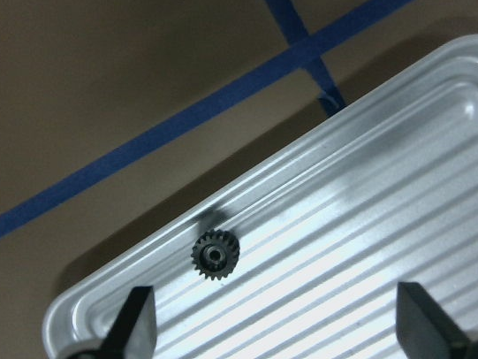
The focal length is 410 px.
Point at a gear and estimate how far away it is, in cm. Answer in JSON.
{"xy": [215, 255], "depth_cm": 19.2}
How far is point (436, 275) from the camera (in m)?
0.19
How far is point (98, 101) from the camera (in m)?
0.20
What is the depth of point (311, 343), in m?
0.20
